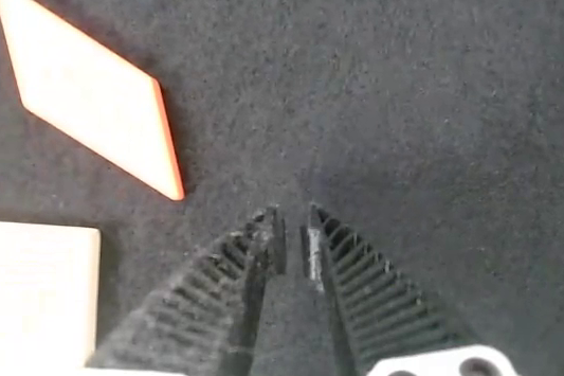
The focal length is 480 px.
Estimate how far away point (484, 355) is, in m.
0.078
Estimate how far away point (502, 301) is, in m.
0.156
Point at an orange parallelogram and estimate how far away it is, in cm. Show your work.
Location: (89, 89)
Opposite edges: (61, 129), (111, 52)
Span in the image = √((111 − 61)² + (129 − 52)²) = 92 px
True span ≈ 2.6 cm
Depth = focal length × true span / span in the image = 480 × 2.6 / 92 = 13.6 cm
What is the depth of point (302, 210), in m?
0.149
